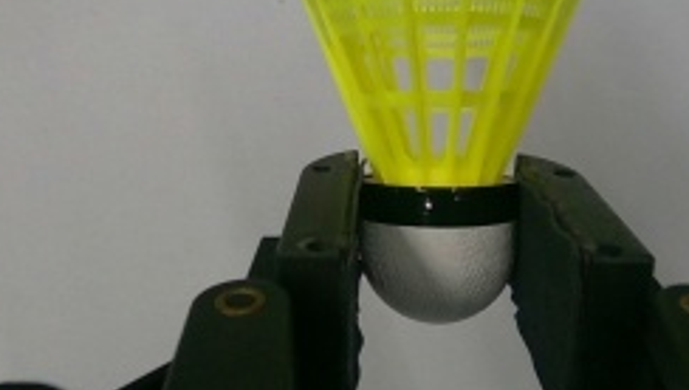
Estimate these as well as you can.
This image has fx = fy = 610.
Query: Point (201,15) nearer to the lens than point (436,190)?
Result: No
Query: Let me know the depth of point (371,38). Tell me briefly.
Result: Depth: 8.3cm.
Query: Give me the range from the camera to point (379,137). Tell me briefly.
Result: About 8.9cm.
Query: What distance separates point (436,190) from point (379,137)? Tell me briefly.
Result: My estimate is 1.1cm.
